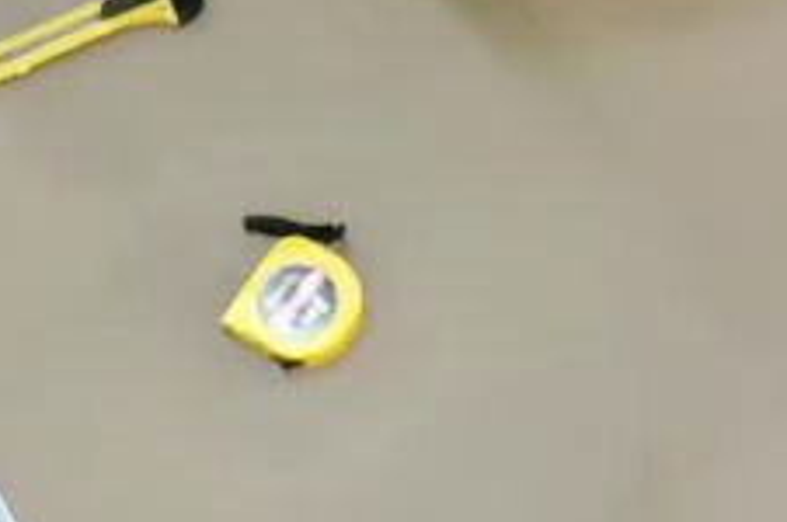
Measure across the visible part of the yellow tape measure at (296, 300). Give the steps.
Real span ≈ 7.0 cm
Opposite edges: (283, 362), (313, 226)
Span in pixels = sqrt((313 - 283)^2 + (362 - 226)^2) = 139 px
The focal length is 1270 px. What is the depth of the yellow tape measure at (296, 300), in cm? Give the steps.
Depth = focal length * real span / span in pixels = 1270 * 7.0 / 139 = 64.0 cm
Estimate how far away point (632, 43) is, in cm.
66.6
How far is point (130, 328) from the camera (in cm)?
64.9
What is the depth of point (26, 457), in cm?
63.2
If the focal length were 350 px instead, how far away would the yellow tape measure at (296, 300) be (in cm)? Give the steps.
Depth = focal length * real span / span in pixels = 350 * 7.0 / 139 = 17.6 cm
